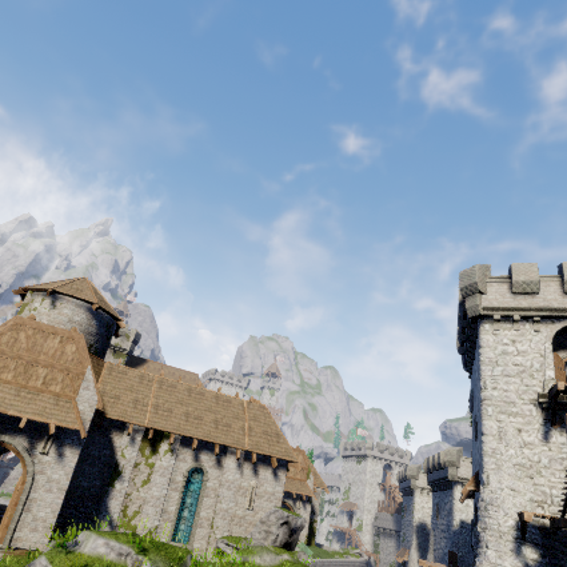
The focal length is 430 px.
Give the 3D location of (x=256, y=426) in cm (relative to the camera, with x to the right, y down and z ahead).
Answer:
(-171, 905, 2622)

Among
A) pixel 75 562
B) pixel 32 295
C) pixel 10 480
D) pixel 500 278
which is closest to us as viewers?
pixel 75 562

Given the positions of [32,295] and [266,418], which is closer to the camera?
[32,295]

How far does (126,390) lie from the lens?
77.8ft

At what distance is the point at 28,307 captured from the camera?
23.5 meters

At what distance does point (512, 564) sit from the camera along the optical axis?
746 inches

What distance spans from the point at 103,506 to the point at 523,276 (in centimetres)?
2594

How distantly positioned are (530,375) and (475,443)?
675 cm

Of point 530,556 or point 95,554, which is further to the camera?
point 530,556

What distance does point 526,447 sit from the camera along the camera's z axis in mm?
21653

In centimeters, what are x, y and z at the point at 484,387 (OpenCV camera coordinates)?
(1112, 590, 2374)

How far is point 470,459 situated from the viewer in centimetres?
4576

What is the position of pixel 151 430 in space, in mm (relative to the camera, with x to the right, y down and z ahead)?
(-7178, 8048, 22524)

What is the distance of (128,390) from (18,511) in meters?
8.08

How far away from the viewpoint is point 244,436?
2509cm

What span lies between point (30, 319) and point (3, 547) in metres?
9.44

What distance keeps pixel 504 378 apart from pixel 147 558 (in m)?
19.8

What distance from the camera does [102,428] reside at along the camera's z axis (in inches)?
864

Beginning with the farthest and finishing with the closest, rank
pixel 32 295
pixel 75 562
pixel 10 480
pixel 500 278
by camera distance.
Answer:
pixel 10 480
pixel 500 278
pixel 32 295
pixel 75 562

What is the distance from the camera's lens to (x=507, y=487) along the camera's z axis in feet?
67.9

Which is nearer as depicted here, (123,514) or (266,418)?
(123,514)

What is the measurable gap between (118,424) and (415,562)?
179 feet

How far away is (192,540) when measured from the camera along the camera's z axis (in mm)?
21804
